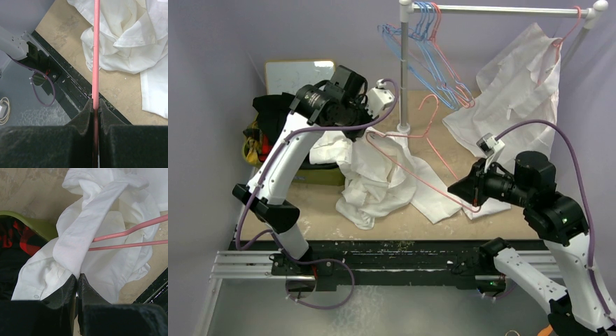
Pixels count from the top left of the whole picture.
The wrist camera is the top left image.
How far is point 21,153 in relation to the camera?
0.032 metres

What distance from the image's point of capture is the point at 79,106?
52.3cm

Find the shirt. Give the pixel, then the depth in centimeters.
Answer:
(130, 42), 35.2 centimeters

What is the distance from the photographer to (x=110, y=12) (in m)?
0.342

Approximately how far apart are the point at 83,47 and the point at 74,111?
0.250 metres

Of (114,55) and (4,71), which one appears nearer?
(114,55)

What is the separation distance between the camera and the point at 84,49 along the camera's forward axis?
0.541 m

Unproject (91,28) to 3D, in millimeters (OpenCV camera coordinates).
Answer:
(24, -182, 452)

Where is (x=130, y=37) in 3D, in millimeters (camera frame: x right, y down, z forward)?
(119, -118, 342)

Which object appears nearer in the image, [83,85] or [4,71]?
[83,85]

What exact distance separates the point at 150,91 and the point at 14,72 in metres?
0.692

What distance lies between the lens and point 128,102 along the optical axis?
0.435 m

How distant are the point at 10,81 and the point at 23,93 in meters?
0.131

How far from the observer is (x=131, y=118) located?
1.379ft

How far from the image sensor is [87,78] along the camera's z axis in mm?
536

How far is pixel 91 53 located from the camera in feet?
1.675

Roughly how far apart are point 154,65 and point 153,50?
0.047 m
